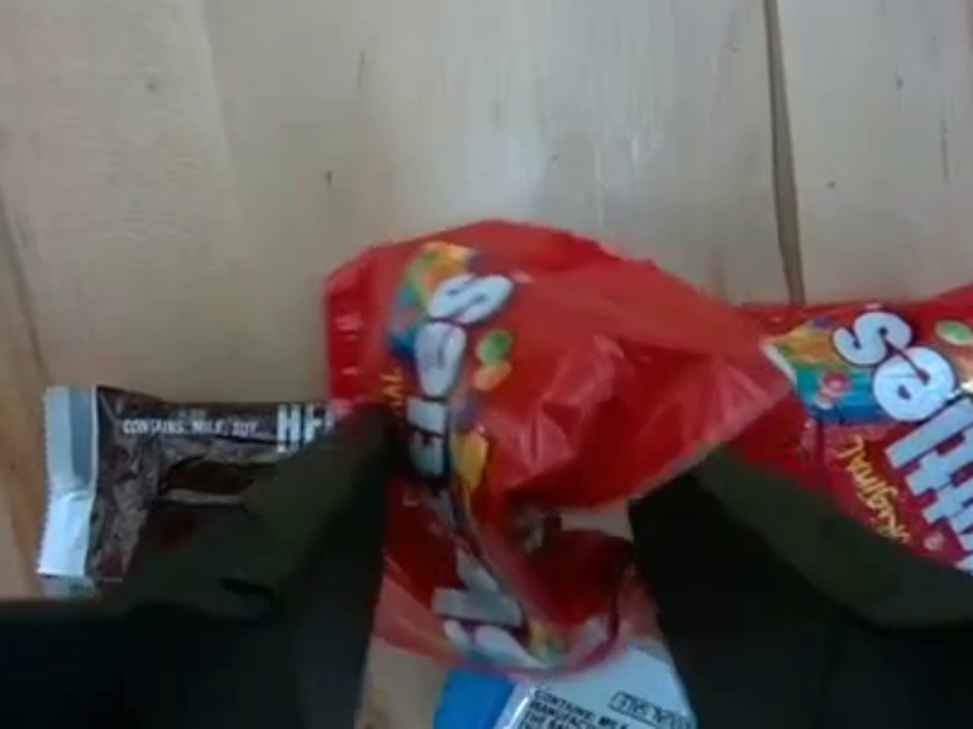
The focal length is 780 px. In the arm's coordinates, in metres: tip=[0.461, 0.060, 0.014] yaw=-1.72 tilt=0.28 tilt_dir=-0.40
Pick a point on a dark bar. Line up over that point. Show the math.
Dark bar: pixel (181, 479)
Where the gripper would land: (510, 439)
Offset right in the image ~ -0.048 m
Offset up in the image ~ -0.006 m
Image right, in the arm's axes = (cos(yaw), sin(yaw)) = (cos(-1.72), sin(-1.72)) = (-0.149, -0.989)
Image up, in the arm's axes = (-sin(yaw), cos(yaw)) = (0.989, -0.149)
Move = offset right * image right + offset up * image up = -0.048 * (-0.149, -0.989) + (-0.006) * (0.989, -0.149) = (0.001, 0.048) m
Target = tip + move = (0.461, 0.060) + (0.001, 0.048) = (0.462, 0.108) m
Length of the move = sqrt(0.001**2 + 0.048**2) = 0.048 m
Lined up before moving (within 0.02 m)? 0.048 >= 0.02, so no
